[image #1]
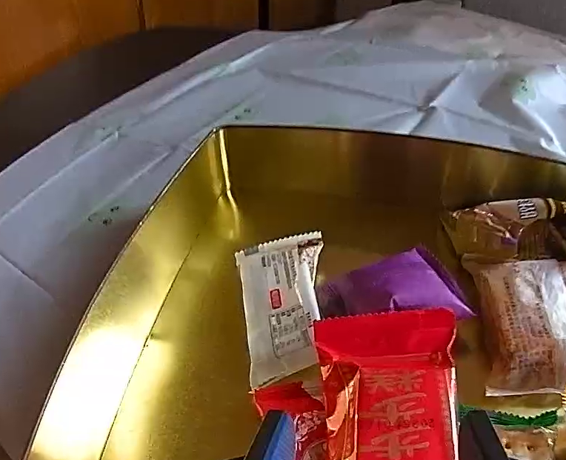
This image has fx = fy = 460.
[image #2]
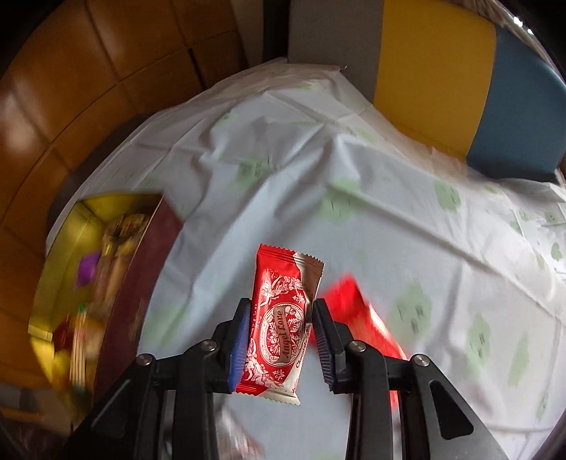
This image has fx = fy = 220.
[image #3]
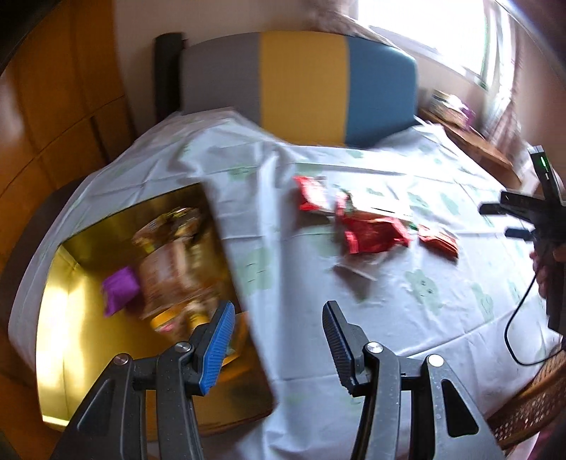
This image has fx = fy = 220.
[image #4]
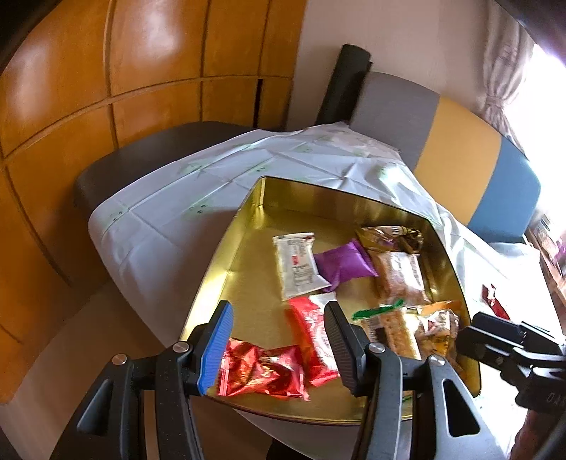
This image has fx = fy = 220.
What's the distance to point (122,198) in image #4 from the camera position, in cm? 30.5
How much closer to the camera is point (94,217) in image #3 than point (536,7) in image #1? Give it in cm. 46.3
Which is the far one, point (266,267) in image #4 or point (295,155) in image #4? point (295,155) in image #4
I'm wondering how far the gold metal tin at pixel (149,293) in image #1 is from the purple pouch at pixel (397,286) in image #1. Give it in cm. 12.6
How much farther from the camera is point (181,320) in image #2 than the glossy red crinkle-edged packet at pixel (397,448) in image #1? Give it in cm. 4.9
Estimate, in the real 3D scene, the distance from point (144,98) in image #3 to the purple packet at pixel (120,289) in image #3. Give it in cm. 136.5
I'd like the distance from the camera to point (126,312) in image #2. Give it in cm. 15.9
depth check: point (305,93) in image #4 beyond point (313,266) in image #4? Yes
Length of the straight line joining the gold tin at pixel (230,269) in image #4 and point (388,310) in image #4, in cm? 17.1
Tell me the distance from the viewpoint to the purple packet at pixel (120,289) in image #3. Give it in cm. 19.2
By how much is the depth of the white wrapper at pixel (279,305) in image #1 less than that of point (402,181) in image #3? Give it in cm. 14.9
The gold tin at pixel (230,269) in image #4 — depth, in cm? 23.6
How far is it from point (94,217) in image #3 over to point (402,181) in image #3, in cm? 62.3
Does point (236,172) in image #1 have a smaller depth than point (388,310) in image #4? No
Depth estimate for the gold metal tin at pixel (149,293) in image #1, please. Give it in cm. 23.0
